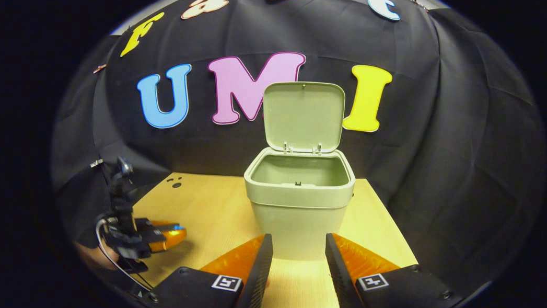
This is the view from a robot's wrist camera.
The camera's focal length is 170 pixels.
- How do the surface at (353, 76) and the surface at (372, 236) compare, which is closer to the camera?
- The surface at (372, 236).
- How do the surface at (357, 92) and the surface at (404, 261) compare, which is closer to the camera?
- The surface at (404, 261).
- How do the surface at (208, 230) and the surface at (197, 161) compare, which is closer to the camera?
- The surface at (208, 230).
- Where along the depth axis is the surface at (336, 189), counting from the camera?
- Approx. 24.1 centimetres.
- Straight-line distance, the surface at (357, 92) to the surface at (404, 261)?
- Approx. 64.6 centimetres.
